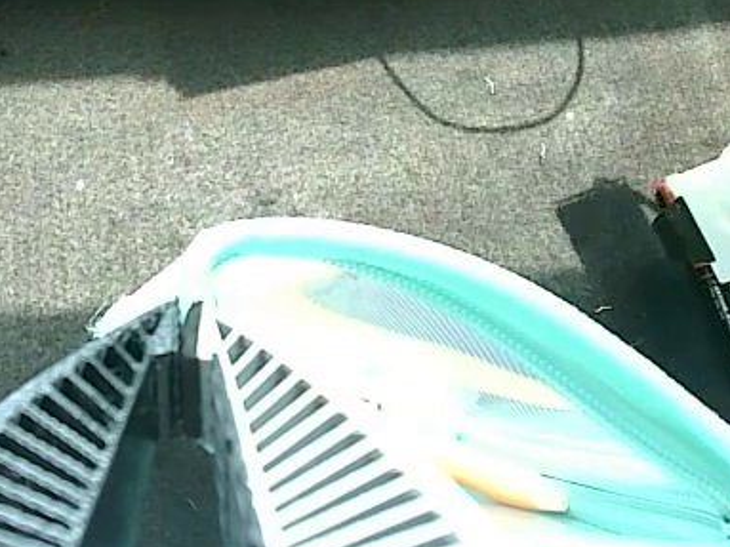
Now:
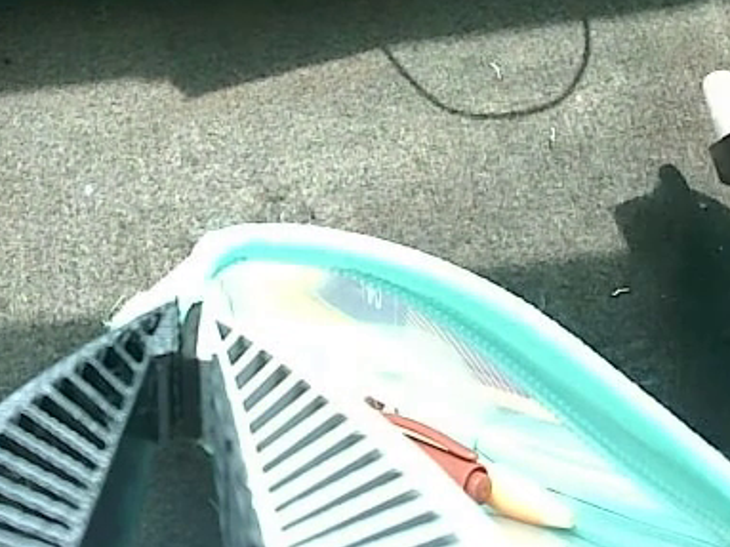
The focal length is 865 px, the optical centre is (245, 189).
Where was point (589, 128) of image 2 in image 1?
[579, 146]
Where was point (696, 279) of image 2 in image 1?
[677, 299]
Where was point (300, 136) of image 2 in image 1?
[293, 141]
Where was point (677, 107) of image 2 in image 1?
[666, 129]
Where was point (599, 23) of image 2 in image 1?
[592, 43]
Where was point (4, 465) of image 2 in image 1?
on the gripper
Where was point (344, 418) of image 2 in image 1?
on the gripper
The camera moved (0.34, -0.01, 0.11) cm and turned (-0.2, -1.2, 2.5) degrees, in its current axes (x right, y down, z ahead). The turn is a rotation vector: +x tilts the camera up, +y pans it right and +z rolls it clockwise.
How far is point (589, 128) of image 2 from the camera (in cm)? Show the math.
Same point in image 1: (579, 146)
Lens distortion: small
With the camera's turn undone = (579, 146) rotated by (0.2, 1.2, -2.5) degrees = (598, 128)
Parallax in x = 598 - 589 = 9 px, too small to triangulate
Depth by eye ≈ 30.4 cm
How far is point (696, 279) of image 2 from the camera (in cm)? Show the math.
Same point in image 1: (677, 299)
Lens distortion: small
With the camera's turn undone = (677, 299) rotated by (0.2, 1.2, -2.5) degrees = (704, 278)
Parallax in x = 704 - 696 = 8 px, too small to triangulate
Depth by eye ≈ 30.0 cm
